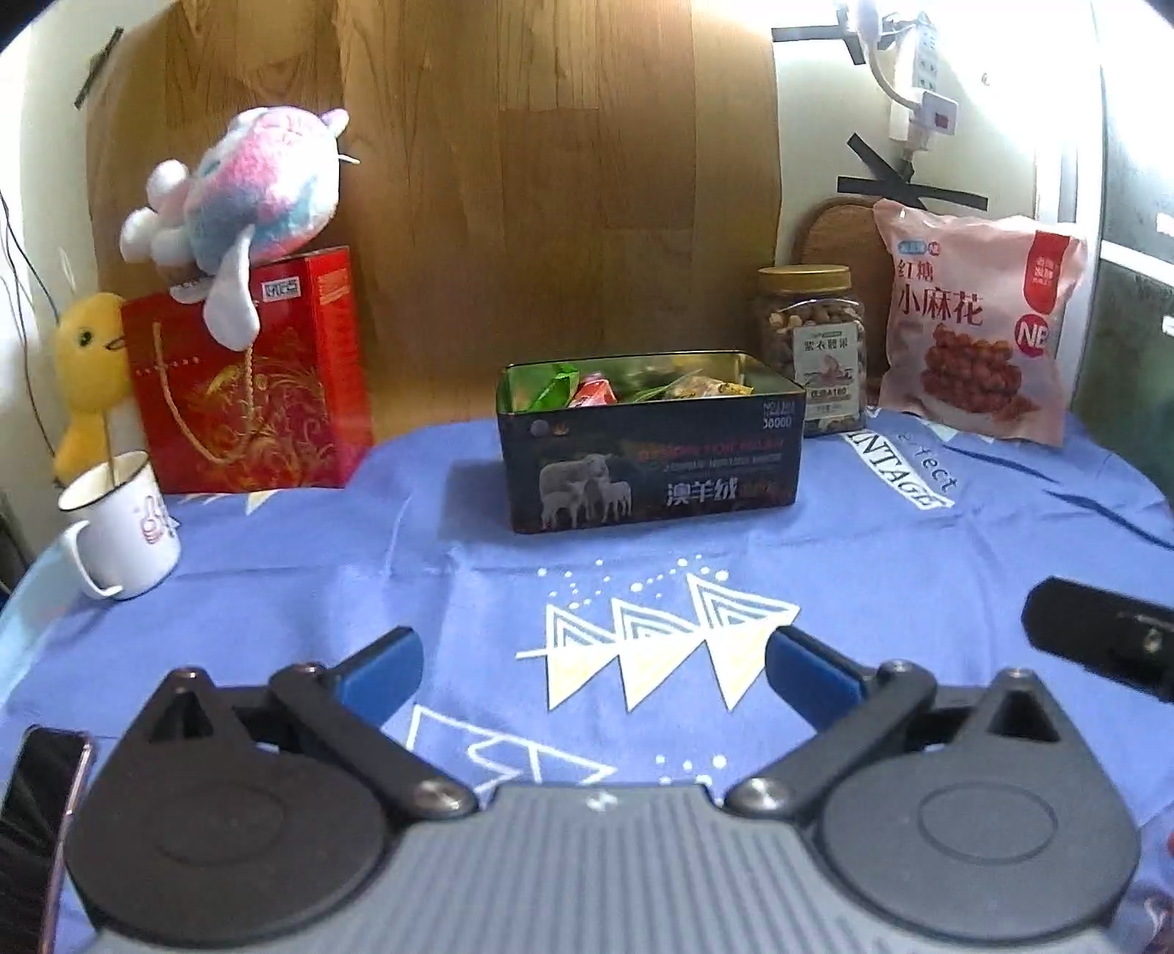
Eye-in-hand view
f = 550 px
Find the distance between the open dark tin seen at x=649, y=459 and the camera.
13.4 inches
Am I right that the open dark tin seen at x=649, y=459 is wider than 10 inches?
no
